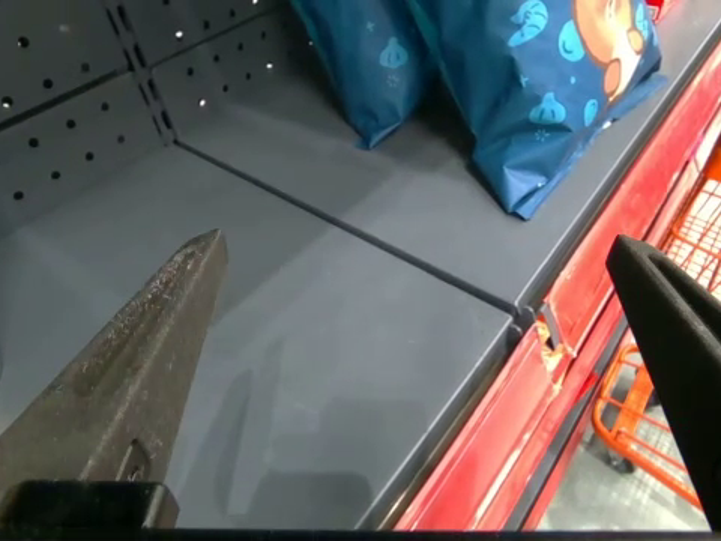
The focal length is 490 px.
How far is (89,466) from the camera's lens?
0.225 feet

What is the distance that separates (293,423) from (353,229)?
133mm

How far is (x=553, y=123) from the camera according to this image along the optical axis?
0.997ft

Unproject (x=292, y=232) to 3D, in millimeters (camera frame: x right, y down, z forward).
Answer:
(-43, -24, 318)

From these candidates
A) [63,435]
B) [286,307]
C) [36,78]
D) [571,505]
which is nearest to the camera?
[63,435]

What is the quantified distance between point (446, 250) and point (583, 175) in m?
0.12

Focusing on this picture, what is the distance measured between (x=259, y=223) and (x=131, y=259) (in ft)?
0.29

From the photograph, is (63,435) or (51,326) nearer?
(63,435)

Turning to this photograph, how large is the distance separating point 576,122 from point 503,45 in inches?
2.60

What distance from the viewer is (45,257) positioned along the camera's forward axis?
1.135ft

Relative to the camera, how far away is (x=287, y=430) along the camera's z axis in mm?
224

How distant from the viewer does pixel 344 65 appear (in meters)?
0.39

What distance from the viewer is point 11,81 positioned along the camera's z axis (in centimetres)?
33.9

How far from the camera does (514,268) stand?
11.06 inches

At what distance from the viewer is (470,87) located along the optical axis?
0.33m

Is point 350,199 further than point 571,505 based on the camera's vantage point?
No

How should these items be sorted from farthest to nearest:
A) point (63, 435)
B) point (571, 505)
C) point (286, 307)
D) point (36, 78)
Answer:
point (571, 505) > point (36, 78) > point (286, 307) > point (63, 435)

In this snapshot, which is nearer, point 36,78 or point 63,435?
point 63,435

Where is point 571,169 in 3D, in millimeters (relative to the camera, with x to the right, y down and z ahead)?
(143, -68, 328)

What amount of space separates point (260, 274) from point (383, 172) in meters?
0.12

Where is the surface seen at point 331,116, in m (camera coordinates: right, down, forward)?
(-0.024, -0.127, 0.409)

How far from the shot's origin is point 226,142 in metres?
0.39

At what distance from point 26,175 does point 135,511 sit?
383mm
